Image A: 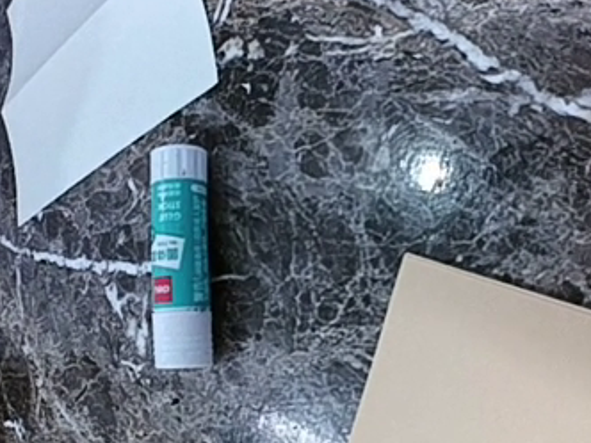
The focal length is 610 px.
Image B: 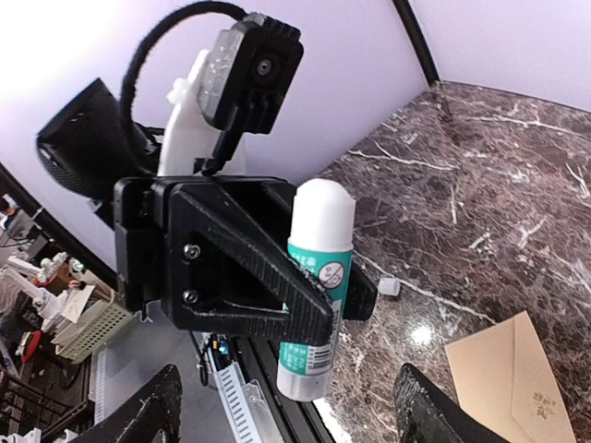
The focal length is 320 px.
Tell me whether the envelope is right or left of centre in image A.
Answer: right
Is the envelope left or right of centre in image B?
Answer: right
